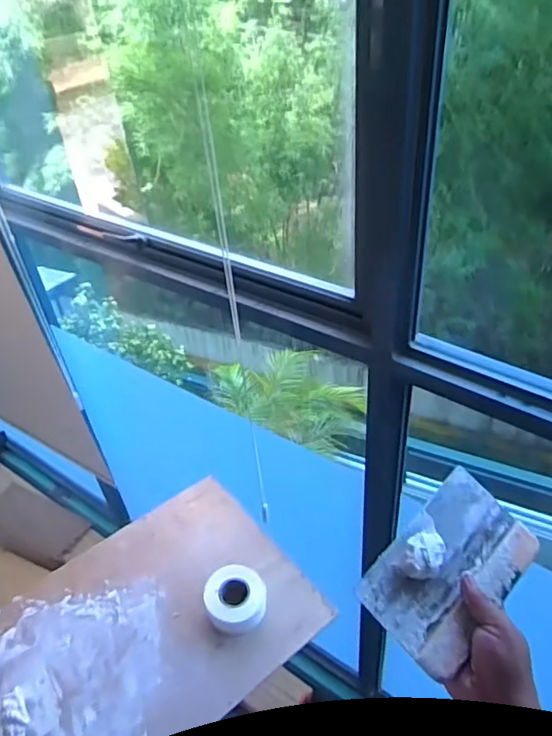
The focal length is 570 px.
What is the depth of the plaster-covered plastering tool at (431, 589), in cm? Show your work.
Edges: (508, 510), (396, 641)
True span across the view ≈ 17.7 cm
Apparent span = sqrt((508 - 396)^2 + (641 - 510)^2) = 172 px
Depth = focal length * true span / apparent span = 570 * 17.7 / 172 = 58.7 cm
